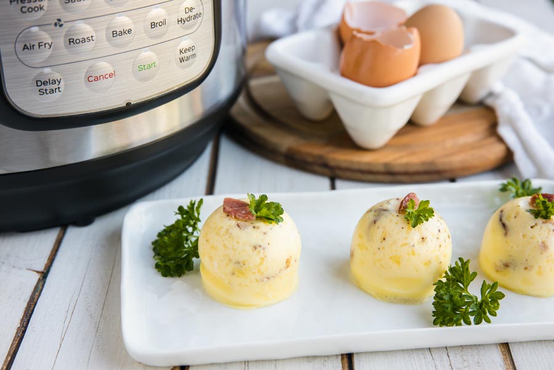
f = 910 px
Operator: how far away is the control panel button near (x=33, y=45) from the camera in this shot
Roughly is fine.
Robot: Approx. 39 centimetres.
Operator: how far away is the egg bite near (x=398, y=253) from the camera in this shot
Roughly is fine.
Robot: Approx. 42 centimetres.
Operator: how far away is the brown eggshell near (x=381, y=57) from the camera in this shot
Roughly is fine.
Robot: Approx. 51 centimetres.
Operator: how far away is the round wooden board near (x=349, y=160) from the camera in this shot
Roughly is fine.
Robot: Approx. 53 centimetres.
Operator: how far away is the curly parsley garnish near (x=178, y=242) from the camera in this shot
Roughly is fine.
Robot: Approx. 45 centimetres.
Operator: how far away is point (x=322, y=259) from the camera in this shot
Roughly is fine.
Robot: Approx. 45 centimetres.
